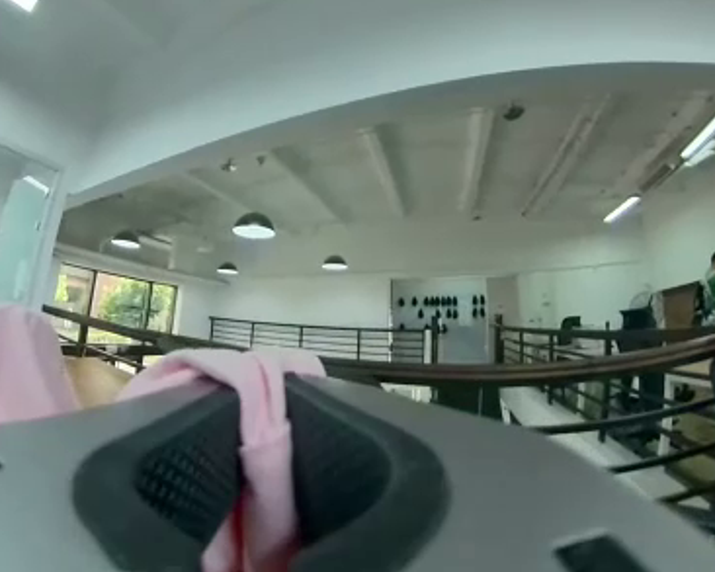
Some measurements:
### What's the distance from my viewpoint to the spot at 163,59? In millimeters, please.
1962 mm

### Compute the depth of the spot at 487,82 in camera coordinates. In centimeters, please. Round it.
123 cm

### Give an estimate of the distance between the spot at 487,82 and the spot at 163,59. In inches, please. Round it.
117 in

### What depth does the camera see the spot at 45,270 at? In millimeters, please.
1838 mm

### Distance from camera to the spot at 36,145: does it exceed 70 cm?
yes

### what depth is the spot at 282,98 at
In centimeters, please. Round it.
146 cm

